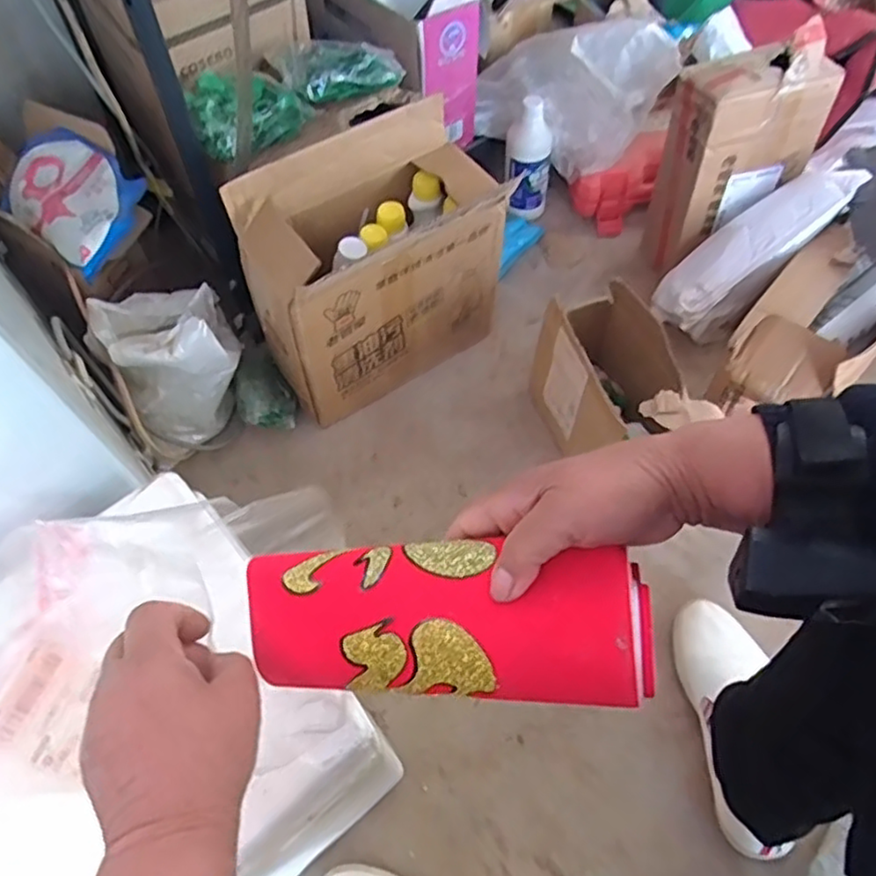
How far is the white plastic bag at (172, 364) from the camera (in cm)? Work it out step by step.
Edge pixels: (181, 290), (181, 444)
Real span ≈ 17.9 cm
Apparent span = 444 - 290 = 154 px
Focal length ≈ 660 px
Distance from the camera = focal length × real span / apparent span = 660 × 17.9 / 154 = 76.7 cm
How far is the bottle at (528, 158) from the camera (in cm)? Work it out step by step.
Edge pixels: (529, 95), (526, 220)
Real span ≈ 18.3 cm
Apparent span = √((529 - 526)² + (220 - 95)²) = 125 px
Distance from the camera = focal length × real span / apparent span = 660 × 18.3 / 125 = 96.6 cm
